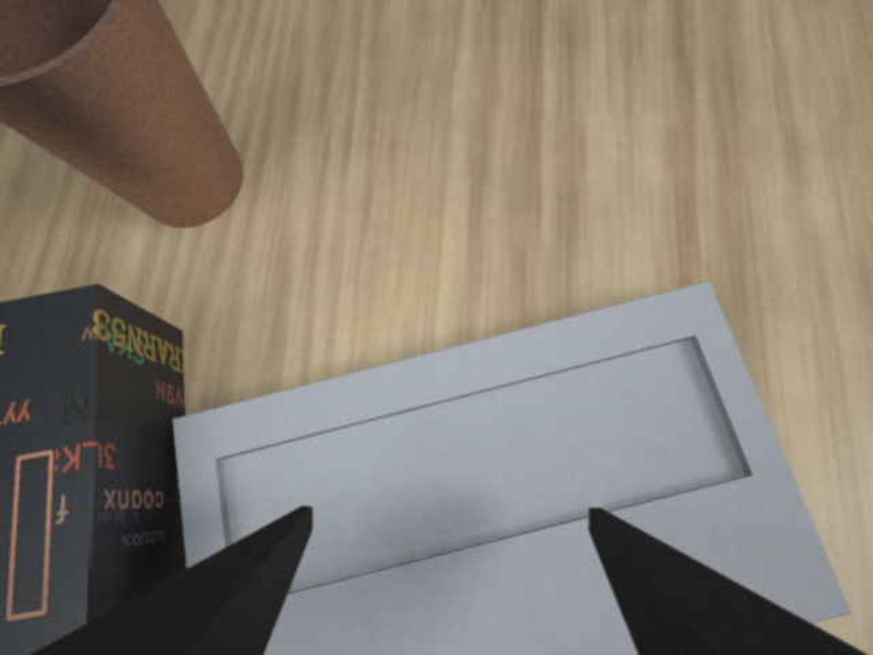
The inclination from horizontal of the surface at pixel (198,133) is 84 deg.
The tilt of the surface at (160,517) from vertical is 0 deg.
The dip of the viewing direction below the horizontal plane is 72 deg.
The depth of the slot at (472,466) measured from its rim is 0.6 centimeters.
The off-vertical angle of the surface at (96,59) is 6 deg.
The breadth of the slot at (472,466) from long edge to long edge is 5.1 centimeters.
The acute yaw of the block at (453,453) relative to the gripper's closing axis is 14 deg.
